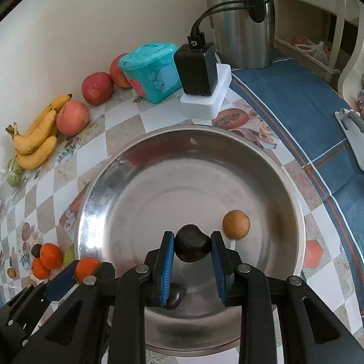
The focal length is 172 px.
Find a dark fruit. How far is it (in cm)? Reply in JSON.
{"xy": [193, 246], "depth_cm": 11.1}
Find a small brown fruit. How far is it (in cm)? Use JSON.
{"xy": [236, 224], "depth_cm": 14.7}
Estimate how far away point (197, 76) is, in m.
0.17
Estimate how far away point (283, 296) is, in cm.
6.1
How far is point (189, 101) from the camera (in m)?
0.20
